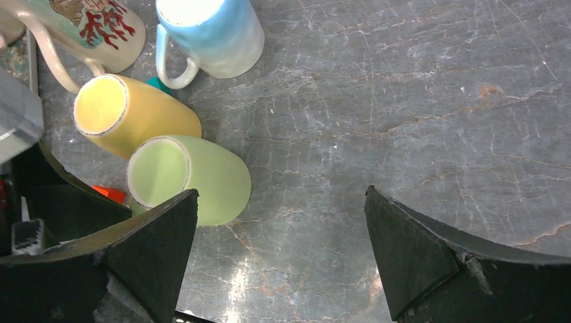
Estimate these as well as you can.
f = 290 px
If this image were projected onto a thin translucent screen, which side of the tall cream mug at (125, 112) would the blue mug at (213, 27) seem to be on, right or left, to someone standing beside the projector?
right
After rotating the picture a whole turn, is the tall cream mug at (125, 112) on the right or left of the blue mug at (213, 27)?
left
